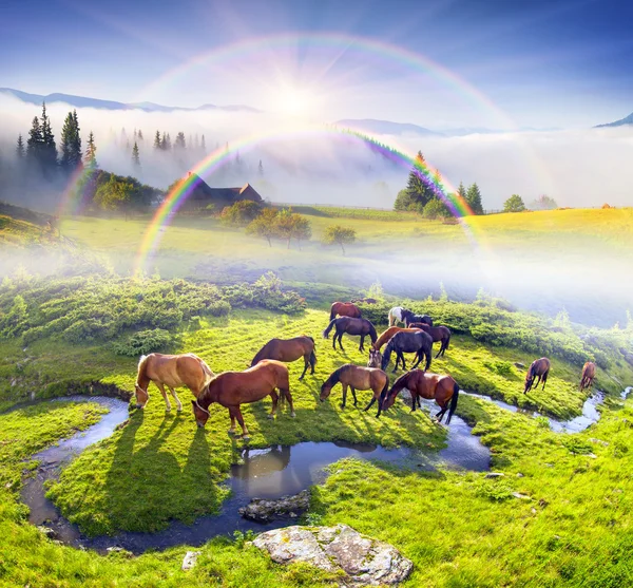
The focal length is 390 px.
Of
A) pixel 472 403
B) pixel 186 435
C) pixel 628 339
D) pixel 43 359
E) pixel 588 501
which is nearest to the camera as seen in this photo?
pixel 588 501

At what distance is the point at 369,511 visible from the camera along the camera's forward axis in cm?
916

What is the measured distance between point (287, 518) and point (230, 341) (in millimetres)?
12588

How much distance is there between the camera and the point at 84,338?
66.5 feet

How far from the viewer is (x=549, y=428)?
14195mm

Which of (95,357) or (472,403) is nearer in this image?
(472,403)

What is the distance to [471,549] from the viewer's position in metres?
7.71

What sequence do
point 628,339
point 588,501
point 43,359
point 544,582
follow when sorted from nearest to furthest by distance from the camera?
point 544,582 → point 588,501 → point 43,359 → point 628,339

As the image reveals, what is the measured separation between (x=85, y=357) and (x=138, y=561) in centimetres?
1317

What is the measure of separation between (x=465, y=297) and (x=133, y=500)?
4041 cm

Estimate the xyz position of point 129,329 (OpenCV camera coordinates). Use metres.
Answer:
(-10.40, 1.99, 21.61)

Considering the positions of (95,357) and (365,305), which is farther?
(365,305)

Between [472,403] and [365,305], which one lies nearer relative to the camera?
[472,403]

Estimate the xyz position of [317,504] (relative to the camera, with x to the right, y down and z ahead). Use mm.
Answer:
(13, 5203, 9641)

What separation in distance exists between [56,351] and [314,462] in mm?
15125

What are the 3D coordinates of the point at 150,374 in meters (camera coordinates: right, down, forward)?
(-5.75, 2.77, 13.46)

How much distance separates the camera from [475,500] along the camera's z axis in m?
9.39

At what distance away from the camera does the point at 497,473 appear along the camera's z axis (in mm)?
10766

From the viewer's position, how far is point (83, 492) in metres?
9.66

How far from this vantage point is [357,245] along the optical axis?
73.6 metres

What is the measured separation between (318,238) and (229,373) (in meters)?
68.7

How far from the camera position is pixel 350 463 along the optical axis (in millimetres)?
11375

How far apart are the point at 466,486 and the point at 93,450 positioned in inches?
415
